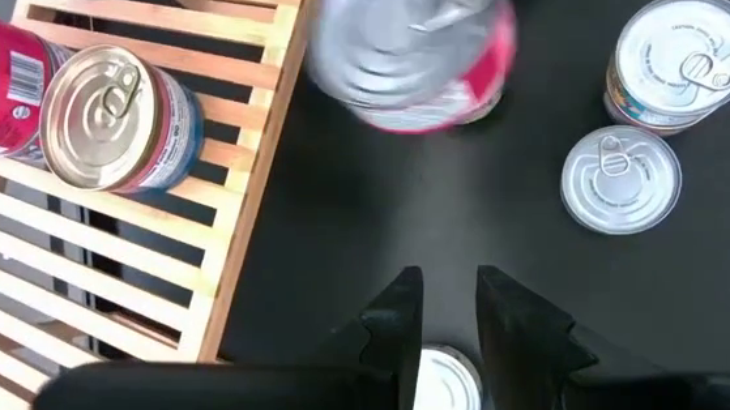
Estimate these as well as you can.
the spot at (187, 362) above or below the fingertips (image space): below
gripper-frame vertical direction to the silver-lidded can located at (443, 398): down
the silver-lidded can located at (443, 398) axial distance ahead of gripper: 7.1 inches
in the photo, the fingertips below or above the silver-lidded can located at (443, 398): above
